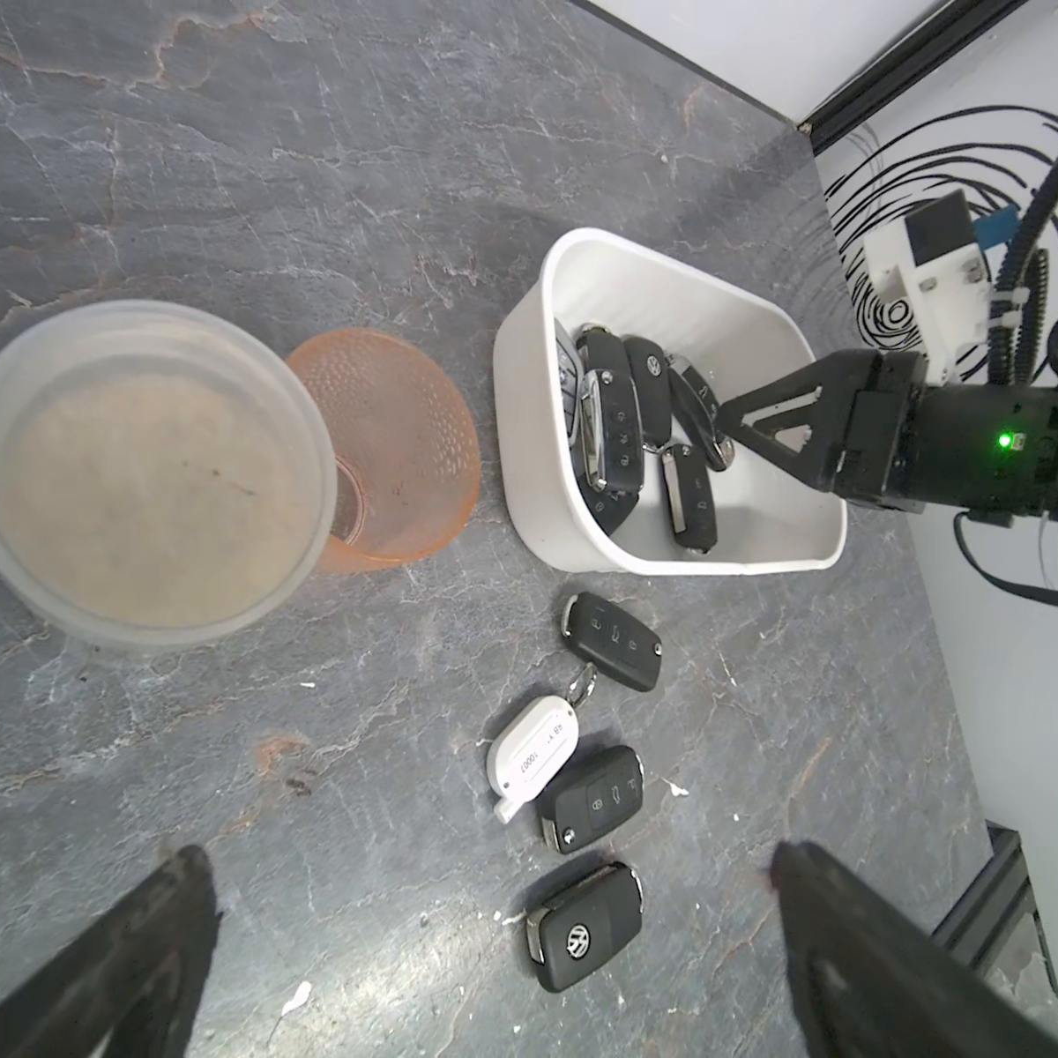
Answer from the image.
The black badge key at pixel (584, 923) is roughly 37 millimeters across.
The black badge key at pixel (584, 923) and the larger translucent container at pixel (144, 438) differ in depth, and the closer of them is the larger translucent container.
